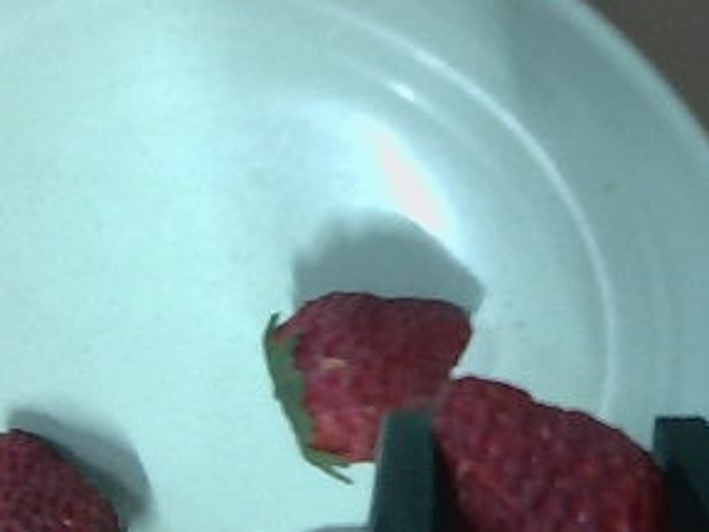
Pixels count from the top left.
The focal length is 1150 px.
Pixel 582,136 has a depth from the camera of 18.3 centimetres.
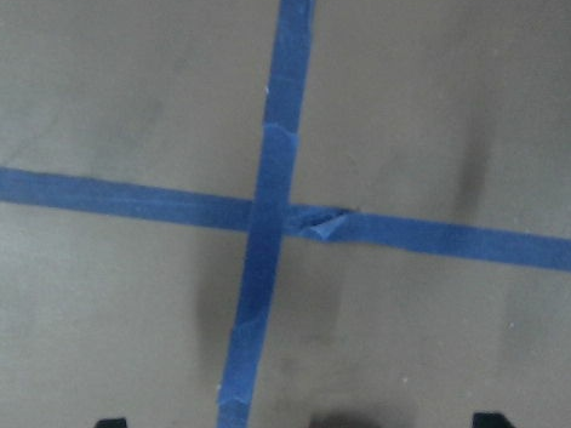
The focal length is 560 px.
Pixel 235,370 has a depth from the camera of 17.6 centimetres.
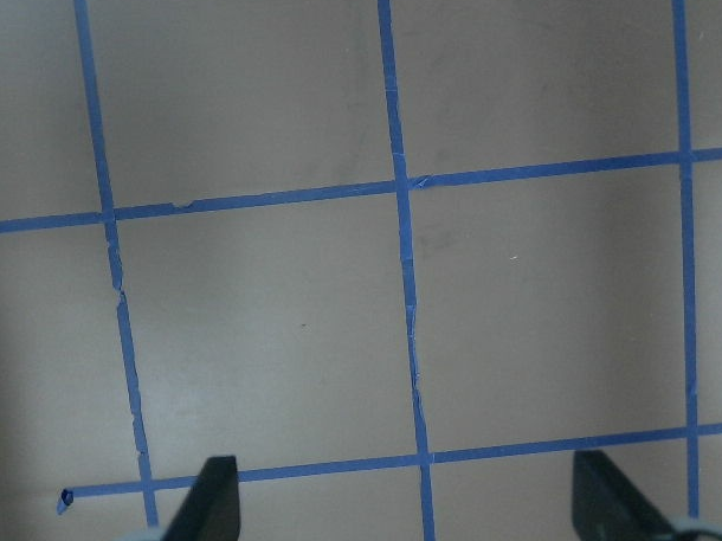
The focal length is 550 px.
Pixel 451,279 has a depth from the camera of 46.5 centimetres.
